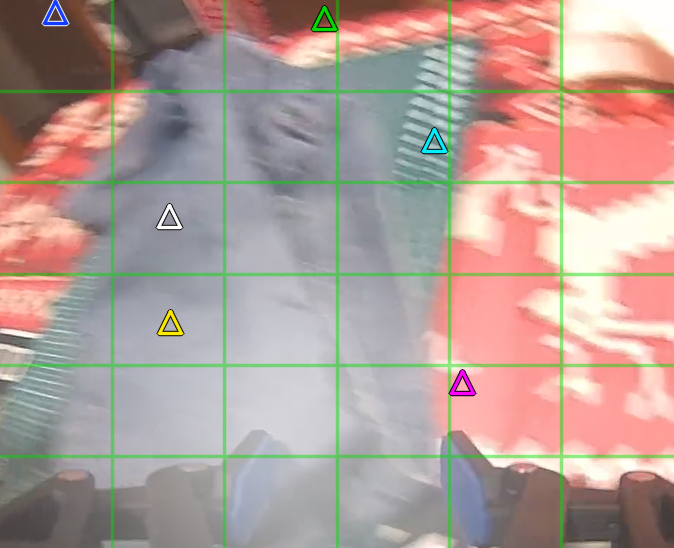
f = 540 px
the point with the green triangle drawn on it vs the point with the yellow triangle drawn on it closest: the point with the yellow triangle drawn on it
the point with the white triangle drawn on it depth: 27.5 cm
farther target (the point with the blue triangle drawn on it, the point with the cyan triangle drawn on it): the point with the blue triangle drawn on it
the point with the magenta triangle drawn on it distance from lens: 22.1 cm
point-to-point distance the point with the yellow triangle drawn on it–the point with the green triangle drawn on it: 150.3 cm
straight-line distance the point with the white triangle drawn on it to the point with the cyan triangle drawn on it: 16.8 cm
